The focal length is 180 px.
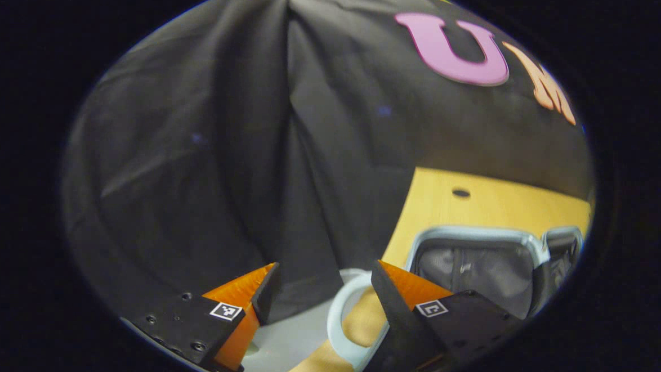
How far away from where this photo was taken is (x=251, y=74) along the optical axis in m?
0.374

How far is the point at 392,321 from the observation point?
0.068 m

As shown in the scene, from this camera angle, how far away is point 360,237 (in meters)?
0.775

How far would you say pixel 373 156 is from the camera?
0.570 meters

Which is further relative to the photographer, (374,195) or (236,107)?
(374,195)

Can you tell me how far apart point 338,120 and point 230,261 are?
608mm

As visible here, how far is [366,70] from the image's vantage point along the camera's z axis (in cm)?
40.7

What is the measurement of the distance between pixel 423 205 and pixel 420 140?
0.214 meters

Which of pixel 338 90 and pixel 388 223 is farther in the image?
pixel 388 223

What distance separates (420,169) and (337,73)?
425 millimetres

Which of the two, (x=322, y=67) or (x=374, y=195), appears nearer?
(x=322, y=67)

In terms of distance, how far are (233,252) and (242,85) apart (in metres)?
0.557

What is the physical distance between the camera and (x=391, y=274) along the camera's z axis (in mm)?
106

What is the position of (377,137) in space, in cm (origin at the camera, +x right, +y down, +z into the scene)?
(14.5, -17.3, 52.6)

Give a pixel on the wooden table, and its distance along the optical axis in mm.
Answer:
(471,204), 373 mm

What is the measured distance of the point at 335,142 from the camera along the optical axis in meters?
0.553

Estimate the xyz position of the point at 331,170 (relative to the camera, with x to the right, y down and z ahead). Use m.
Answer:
(0.005, -0.061, 0.608)

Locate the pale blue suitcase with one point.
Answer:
(474, 235)

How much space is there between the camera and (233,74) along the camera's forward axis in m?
0.332
